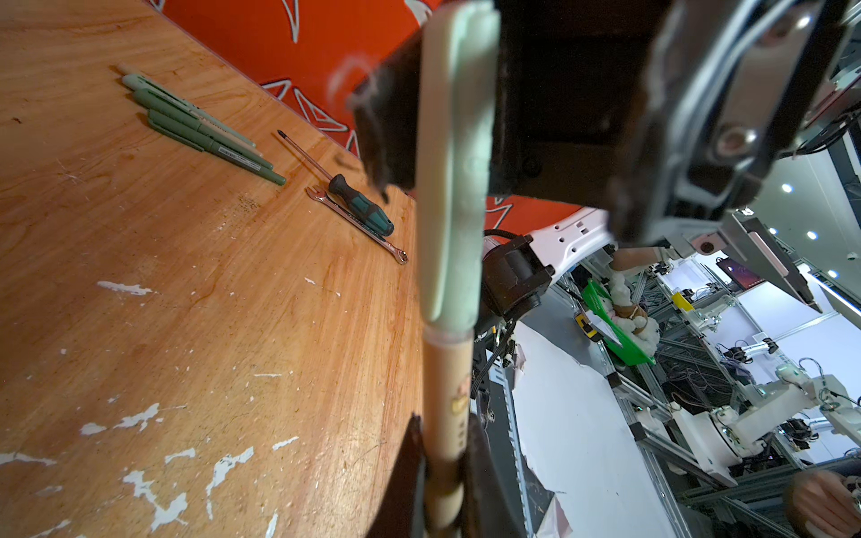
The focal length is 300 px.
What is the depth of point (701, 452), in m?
0.72
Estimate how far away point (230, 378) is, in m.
0.23
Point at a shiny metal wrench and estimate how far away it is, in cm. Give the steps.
Position in the image: (315, 191)
Edges: (308, 187), (407, 260)
Apparent size = √((407 − 308)² + (260 − 187)²) = 123 px
True size ≈ 16.8 cm
Distance = focal length × true size ÷ apparent size = 300 × 16.8 ÷ 123 = 41.0 cm
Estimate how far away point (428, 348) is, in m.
0.07
